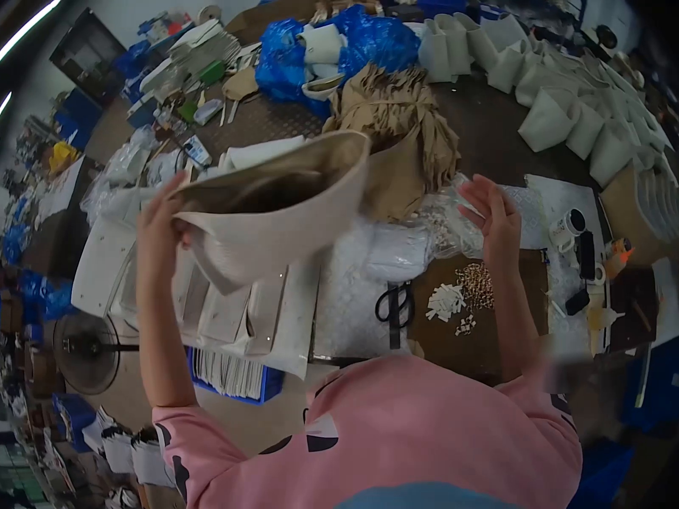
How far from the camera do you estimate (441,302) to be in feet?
2.166

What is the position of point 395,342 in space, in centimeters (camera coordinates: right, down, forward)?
(15.4, 23.5, 66.3)

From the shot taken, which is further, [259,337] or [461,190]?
[259,337]

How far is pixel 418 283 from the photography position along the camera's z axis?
692mm

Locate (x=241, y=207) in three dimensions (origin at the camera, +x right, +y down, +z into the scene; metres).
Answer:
(-0.154, -0.075, 0.390)

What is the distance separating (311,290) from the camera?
0.737m

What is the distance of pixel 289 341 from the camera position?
2.289ft

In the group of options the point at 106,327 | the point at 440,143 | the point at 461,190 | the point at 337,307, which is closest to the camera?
the point at 461,190

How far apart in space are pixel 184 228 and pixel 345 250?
0.525 meters

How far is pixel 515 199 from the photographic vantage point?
2.352 ft

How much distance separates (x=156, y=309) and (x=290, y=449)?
0.750ft

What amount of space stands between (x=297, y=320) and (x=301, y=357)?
108 mm

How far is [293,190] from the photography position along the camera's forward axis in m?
0.428

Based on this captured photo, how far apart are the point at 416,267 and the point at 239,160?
0.595 metres

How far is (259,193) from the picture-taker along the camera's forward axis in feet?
1.297

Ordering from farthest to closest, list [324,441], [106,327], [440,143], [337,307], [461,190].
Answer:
[106,327]
[337,307]
[440,143]
[461,190]
[324,441]

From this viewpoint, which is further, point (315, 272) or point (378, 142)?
point (315, 272)

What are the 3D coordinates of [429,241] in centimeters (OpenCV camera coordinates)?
(25.1, -3.8, 69.7)

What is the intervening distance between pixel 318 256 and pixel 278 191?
363 mm

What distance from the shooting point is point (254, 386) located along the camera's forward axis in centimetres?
116.6

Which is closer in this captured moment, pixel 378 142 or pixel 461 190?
pixel 461 190

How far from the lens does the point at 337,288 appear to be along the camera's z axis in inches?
28.82

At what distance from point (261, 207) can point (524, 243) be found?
78.4cm
